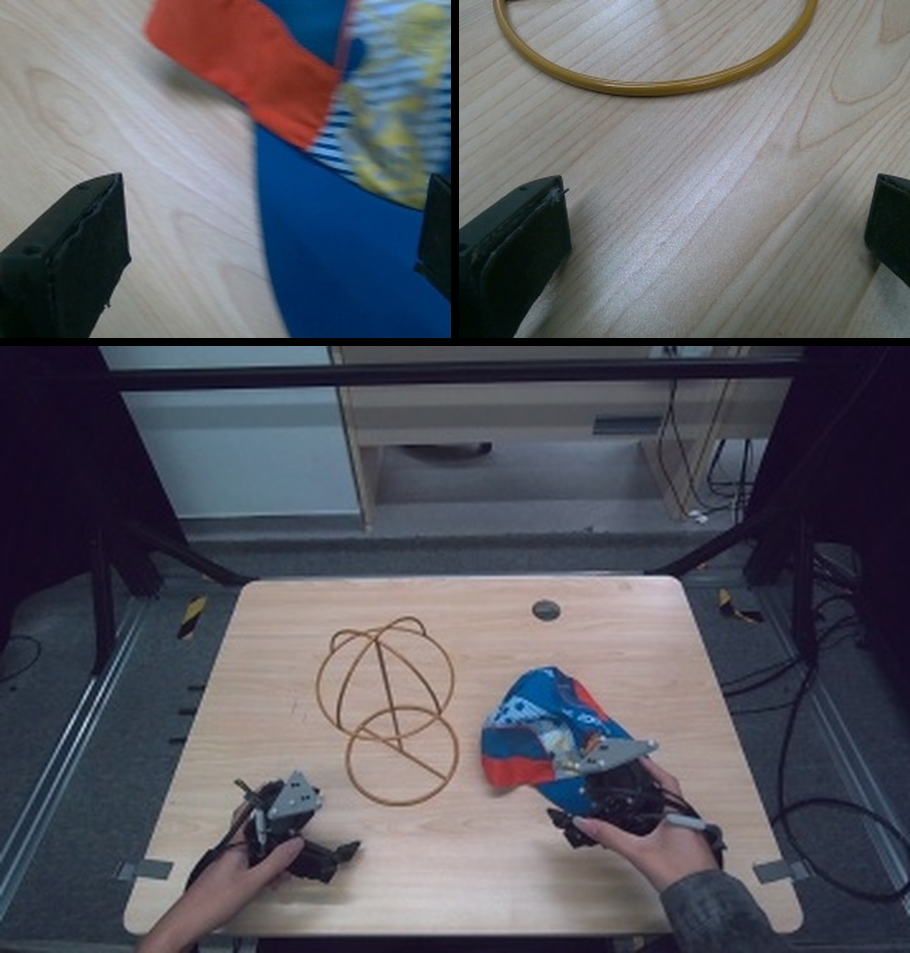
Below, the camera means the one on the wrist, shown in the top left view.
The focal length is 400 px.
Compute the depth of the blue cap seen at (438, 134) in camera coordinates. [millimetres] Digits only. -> 113
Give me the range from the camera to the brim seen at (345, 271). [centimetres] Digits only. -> 14.6
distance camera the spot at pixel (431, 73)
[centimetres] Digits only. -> 11.0
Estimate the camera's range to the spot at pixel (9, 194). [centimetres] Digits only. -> 16.4
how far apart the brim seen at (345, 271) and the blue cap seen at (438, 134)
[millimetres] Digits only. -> 61
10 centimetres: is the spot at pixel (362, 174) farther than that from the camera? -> yep
